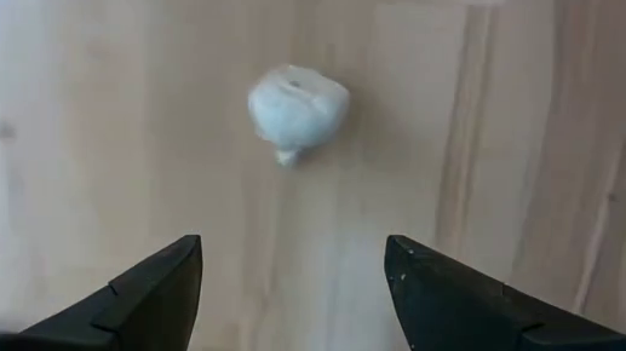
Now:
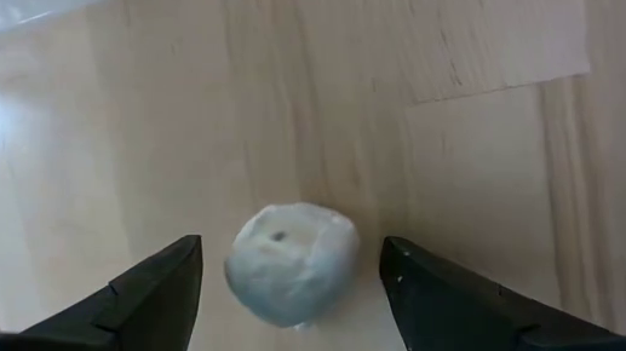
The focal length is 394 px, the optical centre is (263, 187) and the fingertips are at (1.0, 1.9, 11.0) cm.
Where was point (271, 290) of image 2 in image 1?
[284, 117]
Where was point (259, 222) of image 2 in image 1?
[281, 72]
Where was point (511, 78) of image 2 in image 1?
out of view
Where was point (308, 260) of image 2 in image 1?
[315, 104]
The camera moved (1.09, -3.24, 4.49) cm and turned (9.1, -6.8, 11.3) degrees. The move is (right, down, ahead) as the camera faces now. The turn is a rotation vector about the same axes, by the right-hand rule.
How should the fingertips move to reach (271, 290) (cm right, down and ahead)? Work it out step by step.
Same point in image 1: (284, 117)
Lens distortion: small
With the camera's turn undone = (284, 117) rotated by (-9.1, 6.8, -11.3) degrees = (322, 172)
Disparity in y = 172 - 290 = -118 px
Pixels from centre = 172 - 187 = -15 px
Depth = (focal length * move down - pixels from centre * move ahead) / disparity = (394 * (-3.24) - (-15) * 4.49) / (-118) = (-1276.56 - (-67.35)) / (-118) = -1209.21 / (-118) = 10.2 cm
Right of the camera = (x - centre x) * depth / focal length = (271 - 263) * 10.2 / 394 = 0.2 cm
Down from the camera = (y - centre y) * depth / focal length = (290 - 187) * 10.2 / 394 = 2.7 cm
Offset = (right, down, depth) - fingertips = (0.2, 2.7, 10.2) - (1.0, 1.9, 11.0) = (-0.8, 0.8, -0.8) cm
Would the fingertips close on that exact spot? yes
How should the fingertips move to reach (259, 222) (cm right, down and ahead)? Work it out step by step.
Same point in image 1: (281, 72)
Lens distortion: small
With the camera's turn undone = (281, 72) rotated by (-9.1, 6.8, -11.3) degrees = (310, 131)
Disparity in y = 131 - 222 = -91 px
Pixels from centre = 131 - 187 = -56 px
Depth = (focal length * move down - pixels from centre * move ahead) / disparity = (394 * (-3.24) - (-56) * 4.49) / (-91) = (-1276.56 - (-251.44)) / (-91) = -1025.12 / (-91) = 11.3 cm
Right of the camera = (x - centre x) * depth / focal length = (259 - 263) * 11.3 / 394 = -0.1 cm
Down from the camera = (y - centre y) * depth / focal length = (222 - 187) * 11.3 / 394 = 1.0 cm
Offset = (right, down, depth) - fingertips = (-0.1, 1.0, 11.3) - (1.0, 1.9, 11.0) = (-1.1, -0.9, 0.3) cm
Would the fingertips close on that exact spot? maybe
